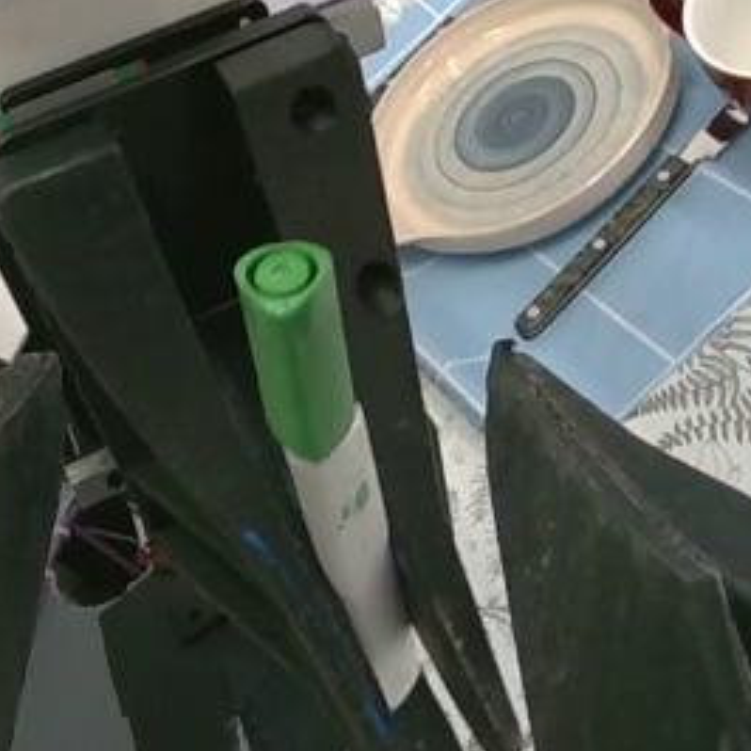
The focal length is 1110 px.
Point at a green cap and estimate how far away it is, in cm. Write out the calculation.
Location: (295, 334)
Opposite edges: (256, 359), (345, 344)
Span in the image = sqrt((345 - 256)^2 + (359 - 344)^2) = 90 px
Physical span ≈ 1.2 cm
Distance = focal length * physical span / span in the image = 1110 * 1.2 / 90 = 14.8 cm
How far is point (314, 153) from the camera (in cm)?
18.1
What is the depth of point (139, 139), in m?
0.184
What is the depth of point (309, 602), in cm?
17.7
